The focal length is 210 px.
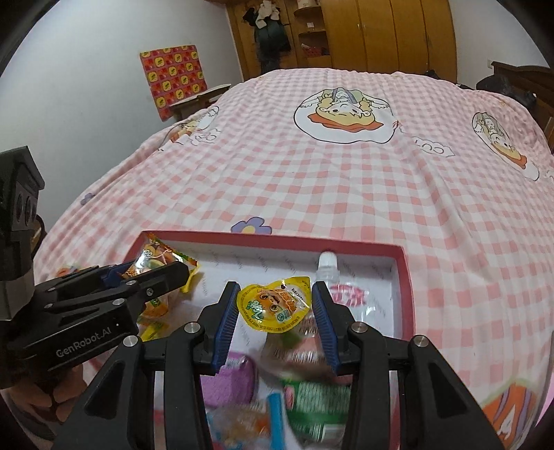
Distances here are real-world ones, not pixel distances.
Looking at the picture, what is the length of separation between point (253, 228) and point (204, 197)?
4.58 inches

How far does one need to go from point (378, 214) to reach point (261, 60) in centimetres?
340.0

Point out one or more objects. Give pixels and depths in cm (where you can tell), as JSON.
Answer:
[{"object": "shallow red-rimmed box", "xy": [403, 277], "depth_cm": 14.1}, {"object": "clear spouted drink pouch", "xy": [329, 273]}, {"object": "green packet", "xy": [319, 402], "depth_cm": 9.5}, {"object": "small yellow jelly pouch", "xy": [274, 301], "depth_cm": 11.3}]

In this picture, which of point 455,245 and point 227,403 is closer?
point 227,403

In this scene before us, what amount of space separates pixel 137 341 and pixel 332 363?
0.076 metres

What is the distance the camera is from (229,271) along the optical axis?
202mm

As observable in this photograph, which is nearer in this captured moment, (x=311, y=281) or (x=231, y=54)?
(x=311, y=281)

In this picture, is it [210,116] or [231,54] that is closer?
[210,116]

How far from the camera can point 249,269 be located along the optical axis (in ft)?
0.658

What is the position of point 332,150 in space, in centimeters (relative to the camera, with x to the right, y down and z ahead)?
(10.0, -15.1, 36.0)

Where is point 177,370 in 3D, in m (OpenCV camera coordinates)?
(-0.032, 0.044, 0.052)

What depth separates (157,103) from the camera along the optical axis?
1512 millimetres

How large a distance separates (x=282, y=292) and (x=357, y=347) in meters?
0.058

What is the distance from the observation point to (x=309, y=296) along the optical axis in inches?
4.79

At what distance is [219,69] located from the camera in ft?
7.162

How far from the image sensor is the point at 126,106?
1.212 m

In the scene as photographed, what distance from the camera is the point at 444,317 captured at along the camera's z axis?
12.5 centimetres

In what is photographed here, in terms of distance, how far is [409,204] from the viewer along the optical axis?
236 mm
